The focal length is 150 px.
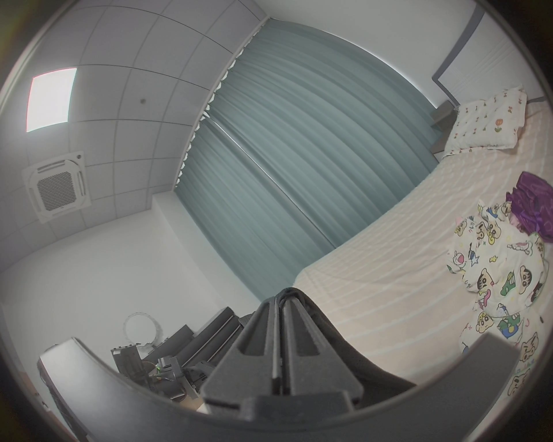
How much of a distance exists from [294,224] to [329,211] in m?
0.424

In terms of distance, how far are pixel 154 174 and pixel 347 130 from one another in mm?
2811

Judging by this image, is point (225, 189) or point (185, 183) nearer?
point (225, 189)

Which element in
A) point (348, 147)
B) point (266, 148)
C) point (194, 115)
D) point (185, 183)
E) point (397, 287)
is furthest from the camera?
point (185, 183)

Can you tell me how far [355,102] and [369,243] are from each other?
1.246m

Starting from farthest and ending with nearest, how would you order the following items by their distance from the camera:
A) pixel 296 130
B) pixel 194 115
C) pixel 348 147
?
1. pixel 194 115
2. pixel 296 130
3. pixel 348 147

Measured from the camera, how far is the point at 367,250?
0.760m

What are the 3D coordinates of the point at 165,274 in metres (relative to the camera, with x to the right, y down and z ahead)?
(-1.760, 0.850, 1.969)

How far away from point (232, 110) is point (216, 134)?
411 millimetres

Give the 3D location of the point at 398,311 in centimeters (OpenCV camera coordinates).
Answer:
(34.9, 25.5, 30.9)

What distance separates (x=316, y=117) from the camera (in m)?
1.235

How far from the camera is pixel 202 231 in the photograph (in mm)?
2533

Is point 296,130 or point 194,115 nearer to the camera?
point 296,130

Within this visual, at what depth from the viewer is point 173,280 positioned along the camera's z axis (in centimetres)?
200.4

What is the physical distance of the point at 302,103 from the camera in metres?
1.243

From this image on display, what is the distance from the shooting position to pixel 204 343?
4.877 ft

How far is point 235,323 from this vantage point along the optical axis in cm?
191.8

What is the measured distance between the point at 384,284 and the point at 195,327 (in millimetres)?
2481

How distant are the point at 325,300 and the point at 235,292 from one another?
1.959 metres

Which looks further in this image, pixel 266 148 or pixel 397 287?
pixel 266 148

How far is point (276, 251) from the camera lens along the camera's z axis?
75.25 inches

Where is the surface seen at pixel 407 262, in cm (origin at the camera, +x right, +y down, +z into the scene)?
(48.4, 14.9, 42.7)

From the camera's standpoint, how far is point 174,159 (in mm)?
2112
